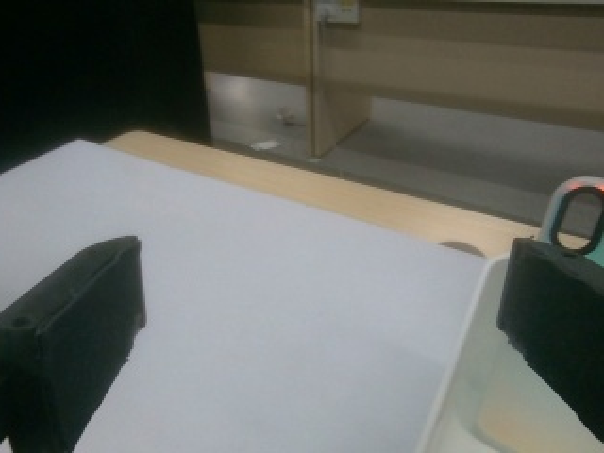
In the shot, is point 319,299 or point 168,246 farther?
point 168,246

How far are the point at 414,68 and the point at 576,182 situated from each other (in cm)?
147.6

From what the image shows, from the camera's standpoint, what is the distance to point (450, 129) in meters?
2.180

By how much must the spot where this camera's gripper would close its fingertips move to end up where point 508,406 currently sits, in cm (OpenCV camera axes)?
(11.1, 9.3, 11.9)

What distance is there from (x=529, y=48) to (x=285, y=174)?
47.09 inches

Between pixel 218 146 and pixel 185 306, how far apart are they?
1854mm

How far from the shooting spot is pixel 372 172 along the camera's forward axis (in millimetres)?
1824

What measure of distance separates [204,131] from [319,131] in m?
0.585

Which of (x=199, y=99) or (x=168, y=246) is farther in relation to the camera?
(x=199, y=99)

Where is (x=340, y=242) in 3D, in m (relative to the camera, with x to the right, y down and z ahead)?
(0.035, 0.015, 0.382)

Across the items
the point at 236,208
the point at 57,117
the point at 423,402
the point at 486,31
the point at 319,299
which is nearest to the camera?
the point at 423,402

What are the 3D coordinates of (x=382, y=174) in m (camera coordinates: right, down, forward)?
(0.347, -0.227, 1.812)

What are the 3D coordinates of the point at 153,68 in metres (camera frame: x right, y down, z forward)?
(-0.517, -0.549, 1.401)

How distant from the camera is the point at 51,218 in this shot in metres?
0.430

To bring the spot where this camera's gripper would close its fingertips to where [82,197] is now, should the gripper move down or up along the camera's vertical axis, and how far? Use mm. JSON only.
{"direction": "up", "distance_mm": 41}

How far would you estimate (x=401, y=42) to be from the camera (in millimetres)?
1491

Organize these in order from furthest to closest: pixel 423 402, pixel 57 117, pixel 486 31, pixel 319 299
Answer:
pixel 486 31 > pixel 57 117 > pixel 319 299 > pixel 423 402

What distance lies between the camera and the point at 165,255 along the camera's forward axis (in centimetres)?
37.4

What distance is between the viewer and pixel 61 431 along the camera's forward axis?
61mm

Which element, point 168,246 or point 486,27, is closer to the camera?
point 168,246

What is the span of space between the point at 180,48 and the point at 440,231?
1.223 metres

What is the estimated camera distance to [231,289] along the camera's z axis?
1.105 feet

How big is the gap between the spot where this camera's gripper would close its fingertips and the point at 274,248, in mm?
268

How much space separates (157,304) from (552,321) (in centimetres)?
29.7

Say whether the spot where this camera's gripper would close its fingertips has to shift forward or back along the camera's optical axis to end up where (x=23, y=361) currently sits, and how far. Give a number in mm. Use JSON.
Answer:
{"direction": "back", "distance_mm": 56}

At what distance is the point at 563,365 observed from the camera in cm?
8.0

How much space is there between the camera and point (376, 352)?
282 millimetres
